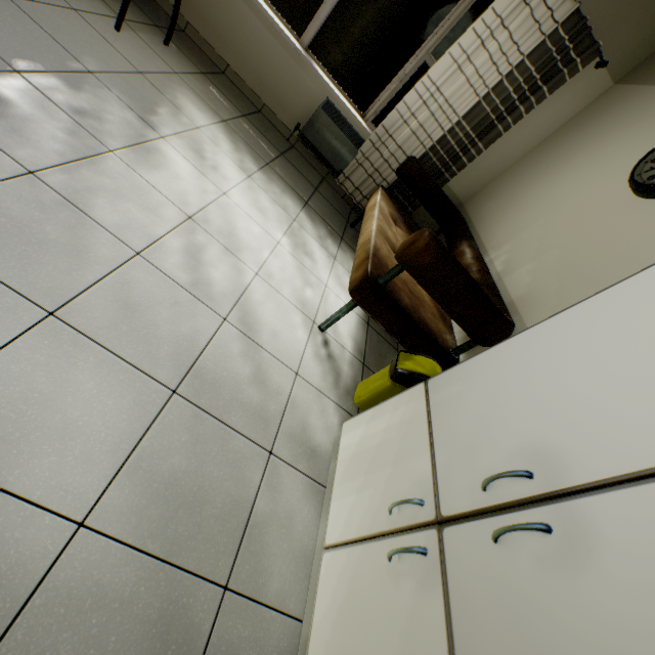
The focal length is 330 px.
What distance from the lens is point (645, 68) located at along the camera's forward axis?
2.88 metres

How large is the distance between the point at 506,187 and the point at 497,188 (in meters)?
0.14

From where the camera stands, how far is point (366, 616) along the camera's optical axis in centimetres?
98

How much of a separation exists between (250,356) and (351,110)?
10.4ft

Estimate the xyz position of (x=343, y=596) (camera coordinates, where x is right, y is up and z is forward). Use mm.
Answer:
(53, -889, 1084)

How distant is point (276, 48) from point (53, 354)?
148 inches

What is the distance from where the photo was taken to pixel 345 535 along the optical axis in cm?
124

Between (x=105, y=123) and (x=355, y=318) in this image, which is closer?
(x=105, y=123)

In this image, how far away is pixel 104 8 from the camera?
254cm

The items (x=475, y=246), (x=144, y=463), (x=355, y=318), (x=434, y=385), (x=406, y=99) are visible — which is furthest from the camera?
(x=406, y=99)

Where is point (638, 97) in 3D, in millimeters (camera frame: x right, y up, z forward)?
(2545, 1883, 2684)

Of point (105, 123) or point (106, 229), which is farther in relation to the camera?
point (105, 123)

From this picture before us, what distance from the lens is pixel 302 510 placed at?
144cm

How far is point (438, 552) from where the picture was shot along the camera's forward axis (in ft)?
3.10

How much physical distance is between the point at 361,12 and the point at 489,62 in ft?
4.43

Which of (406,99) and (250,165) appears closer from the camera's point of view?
(250,165)

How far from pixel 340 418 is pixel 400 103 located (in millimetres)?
3264

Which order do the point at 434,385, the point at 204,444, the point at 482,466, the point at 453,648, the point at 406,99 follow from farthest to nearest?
the point at 406,99 → the point at 434,385 → the point at 204,444 → the point at 482,466 → the point at 453,648

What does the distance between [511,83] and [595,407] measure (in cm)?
354

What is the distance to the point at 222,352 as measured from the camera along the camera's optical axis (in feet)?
5.22

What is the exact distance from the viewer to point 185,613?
99 cm

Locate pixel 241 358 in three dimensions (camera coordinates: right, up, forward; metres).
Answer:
(-0.44, -0.16, 1.65)

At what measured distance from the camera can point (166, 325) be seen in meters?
1.45
